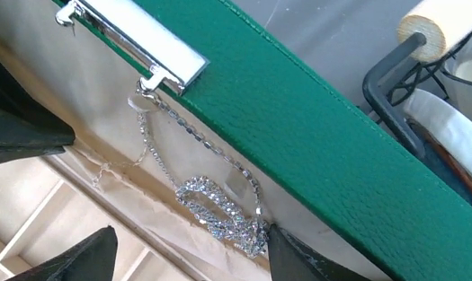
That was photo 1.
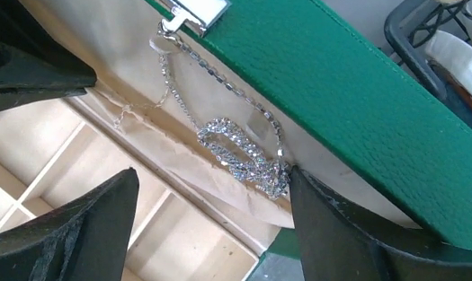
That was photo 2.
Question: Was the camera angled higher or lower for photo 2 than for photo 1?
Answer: lower

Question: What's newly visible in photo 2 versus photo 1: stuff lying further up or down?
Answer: down

